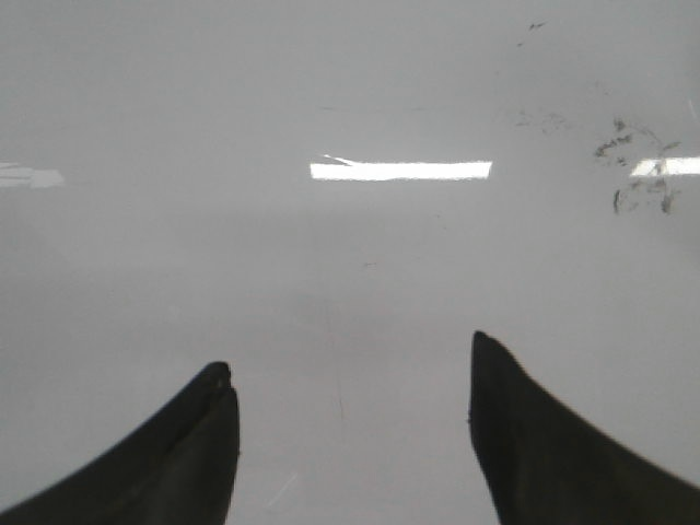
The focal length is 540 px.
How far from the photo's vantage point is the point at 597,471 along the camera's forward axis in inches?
2.79

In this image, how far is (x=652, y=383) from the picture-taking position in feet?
1.129

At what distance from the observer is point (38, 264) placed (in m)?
0.353

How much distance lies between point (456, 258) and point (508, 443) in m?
0.252

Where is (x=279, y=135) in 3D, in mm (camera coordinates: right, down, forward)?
(-42, -72, 340)

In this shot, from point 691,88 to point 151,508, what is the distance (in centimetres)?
37.8

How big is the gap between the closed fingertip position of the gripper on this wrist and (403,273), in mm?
229

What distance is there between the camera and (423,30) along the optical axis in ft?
1.093

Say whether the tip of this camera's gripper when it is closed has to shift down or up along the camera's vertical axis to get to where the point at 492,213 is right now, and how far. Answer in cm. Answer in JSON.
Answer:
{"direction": "up", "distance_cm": 5.5}

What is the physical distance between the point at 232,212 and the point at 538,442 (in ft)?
0.941

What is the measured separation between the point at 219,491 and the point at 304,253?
0.813 ft

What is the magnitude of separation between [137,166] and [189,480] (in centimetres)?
29.4

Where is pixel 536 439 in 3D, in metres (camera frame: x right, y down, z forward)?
(0.029, 0.029, 0.082)

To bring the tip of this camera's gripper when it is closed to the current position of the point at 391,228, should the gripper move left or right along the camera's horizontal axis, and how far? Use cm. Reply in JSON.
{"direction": "right", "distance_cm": 2.5}

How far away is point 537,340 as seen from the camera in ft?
1.126

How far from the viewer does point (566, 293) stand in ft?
1.119

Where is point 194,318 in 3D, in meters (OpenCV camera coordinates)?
(-0.099, 0.045, 0.352)

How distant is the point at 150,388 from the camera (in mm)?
357

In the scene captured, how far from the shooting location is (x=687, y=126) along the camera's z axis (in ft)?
1.098

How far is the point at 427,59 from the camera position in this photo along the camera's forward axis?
1.097 ft

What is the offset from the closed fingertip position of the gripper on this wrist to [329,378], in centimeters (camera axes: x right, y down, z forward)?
(-1.4, 5.2, 23.5)

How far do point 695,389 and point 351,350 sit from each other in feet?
0.718
